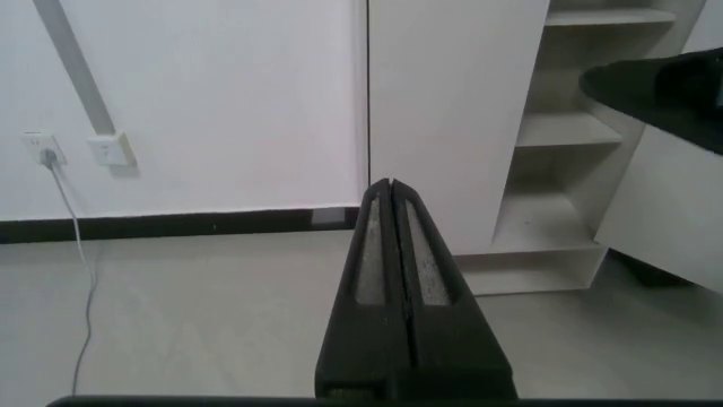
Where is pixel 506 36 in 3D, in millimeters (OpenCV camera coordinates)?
(164, -189, 402)

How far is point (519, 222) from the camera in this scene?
642mm

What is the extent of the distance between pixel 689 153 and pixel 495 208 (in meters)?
0.248

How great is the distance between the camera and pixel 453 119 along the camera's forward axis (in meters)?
0.453

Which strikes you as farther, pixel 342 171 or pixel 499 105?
pixel 342 171

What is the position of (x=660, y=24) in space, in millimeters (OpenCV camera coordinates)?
(385, -234, 459)

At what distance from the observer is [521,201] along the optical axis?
26.68 inches

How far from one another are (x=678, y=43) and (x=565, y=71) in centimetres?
20.2

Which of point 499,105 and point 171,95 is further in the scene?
point 171,95

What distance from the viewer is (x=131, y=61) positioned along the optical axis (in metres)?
0.587

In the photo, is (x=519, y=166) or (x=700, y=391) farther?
(x=519, y=166)

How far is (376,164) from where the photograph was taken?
48.0cm

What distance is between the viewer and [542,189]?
0.702 metres

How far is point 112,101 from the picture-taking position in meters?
0.618

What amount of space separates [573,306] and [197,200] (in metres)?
0.738

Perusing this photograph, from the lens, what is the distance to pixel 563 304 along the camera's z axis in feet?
2.150

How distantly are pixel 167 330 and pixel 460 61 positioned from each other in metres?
0.603

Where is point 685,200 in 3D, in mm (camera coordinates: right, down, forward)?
(444, -10, 489)

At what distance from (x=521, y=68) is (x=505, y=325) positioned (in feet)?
1.373

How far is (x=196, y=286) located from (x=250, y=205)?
0.604 feet

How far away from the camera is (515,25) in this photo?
1.298 ft
